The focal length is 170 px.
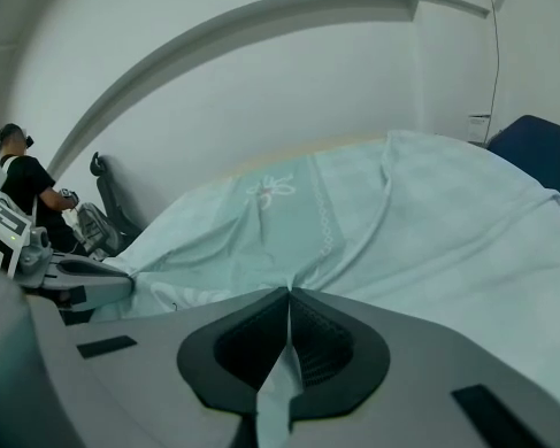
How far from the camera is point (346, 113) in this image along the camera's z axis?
2.774 feet

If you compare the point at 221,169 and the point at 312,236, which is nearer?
the point at 312,236

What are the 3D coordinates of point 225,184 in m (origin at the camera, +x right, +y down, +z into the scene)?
(-0.177, -0.126, 0.547)

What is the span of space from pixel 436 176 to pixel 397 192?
10.3 centimetres

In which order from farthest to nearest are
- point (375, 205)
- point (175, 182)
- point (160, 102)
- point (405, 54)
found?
point (175, 182), point (160, 102), point (405, 54), point (375, 205)

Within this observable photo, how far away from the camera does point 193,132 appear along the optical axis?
0.958m

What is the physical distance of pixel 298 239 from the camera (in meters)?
0.265

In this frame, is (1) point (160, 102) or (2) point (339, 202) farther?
(1) point (160, 102)

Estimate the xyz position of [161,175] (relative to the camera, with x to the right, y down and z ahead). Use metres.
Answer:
(-0.897, -0.342, 1.152)

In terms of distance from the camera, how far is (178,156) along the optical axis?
1.061 m

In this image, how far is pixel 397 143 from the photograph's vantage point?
0.408m

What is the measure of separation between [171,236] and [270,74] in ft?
3.053

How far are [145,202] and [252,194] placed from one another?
1428mm

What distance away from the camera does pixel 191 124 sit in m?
0.926

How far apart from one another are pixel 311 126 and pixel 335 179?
73.8 centimetres

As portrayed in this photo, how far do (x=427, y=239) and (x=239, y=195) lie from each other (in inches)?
15.79

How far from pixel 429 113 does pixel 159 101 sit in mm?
1756

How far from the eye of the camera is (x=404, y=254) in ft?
0.577

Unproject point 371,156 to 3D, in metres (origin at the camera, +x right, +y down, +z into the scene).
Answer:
(0.236, -0.170, 0.387)

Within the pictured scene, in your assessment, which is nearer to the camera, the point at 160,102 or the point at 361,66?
the point at 361,66

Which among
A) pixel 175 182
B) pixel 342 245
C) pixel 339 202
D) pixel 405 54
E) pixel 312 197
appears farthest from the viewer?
pixel 175 182

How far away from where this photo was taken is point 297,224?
0.951 feet

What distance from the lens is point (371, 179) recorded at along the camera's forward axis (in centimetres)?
31.1
